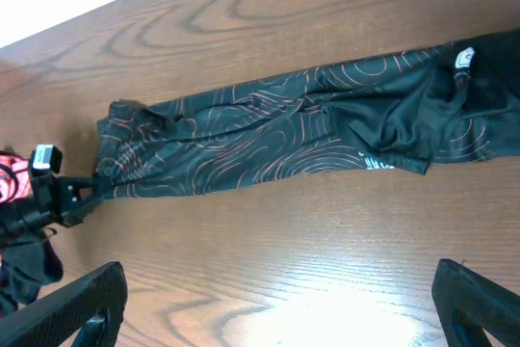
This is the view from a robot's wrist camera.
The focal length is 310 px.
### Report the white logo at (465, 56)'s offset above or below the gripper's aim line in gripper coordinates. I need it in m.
up 0.048

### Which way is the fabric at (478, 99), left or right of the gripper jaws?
right

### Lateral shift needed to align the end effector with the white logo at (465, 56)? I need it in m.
right 0.181

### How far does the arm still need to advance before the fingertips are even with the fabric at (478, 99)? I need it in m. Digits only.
0.218

